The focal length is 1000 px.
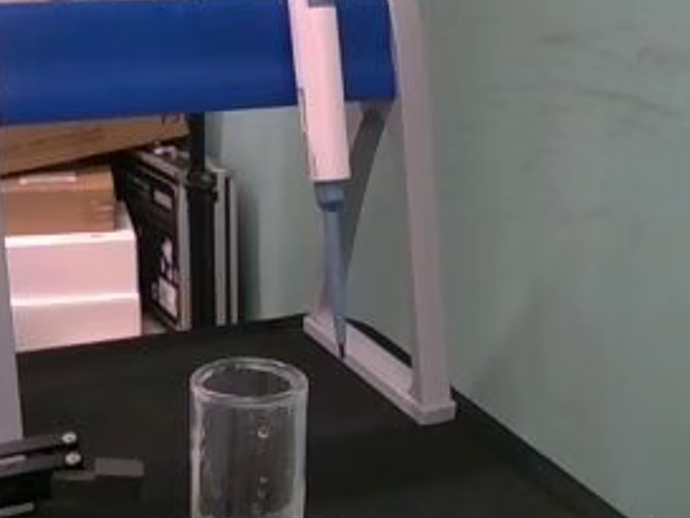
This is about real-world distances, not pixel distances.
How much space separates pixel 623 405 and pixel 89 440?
56.4 centimetres

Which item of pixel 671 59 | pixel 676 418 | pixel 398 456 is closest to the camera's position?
pixel 398 456

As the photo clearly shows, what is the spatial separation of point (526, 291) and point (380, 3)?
529mm

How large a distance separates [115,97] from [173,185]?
3.752 feet

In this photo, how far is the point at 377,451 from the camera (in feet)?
2.07

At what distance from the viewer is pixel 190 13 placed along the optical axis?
57.4 cm

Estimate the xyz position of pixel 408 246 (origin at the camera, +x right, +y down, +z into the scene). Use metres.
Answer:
(0.039, -0.009, 0.658)

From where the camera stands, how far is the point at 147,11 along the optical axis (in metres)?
0.56

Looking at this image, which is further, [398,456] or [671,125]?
[671,125]

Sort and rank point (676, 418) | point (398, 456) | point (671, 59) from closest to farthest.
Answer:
1. point (398, 456)
2. point (671, 59)
3. point (676, 418)

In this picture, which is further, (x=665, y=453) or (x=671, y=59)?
(x=665, y=453)

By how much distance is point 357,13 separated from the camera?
24.82 inches

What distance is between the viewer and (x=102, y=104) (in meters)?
0.55

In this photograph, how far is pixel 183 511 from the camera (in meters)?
0.56

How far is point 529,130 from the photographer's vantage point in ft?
3.46

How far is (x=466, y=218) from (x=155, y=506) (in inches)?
27.28

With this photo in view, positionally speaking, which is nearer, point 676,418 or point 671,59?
point 671,59

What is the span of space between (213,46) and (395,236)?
736mm

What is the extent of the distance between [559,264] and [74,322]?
0.99 meters

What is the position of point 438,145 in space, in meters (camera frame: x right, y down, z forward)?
(0.107, -0.136, 1.205)

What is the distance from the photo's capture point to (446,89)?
1178 millimetres

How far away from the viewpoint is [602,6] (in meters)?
0.94

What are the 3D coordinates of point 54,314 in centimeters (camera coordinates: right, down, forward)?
(-51.7, 10.0, 172.6)
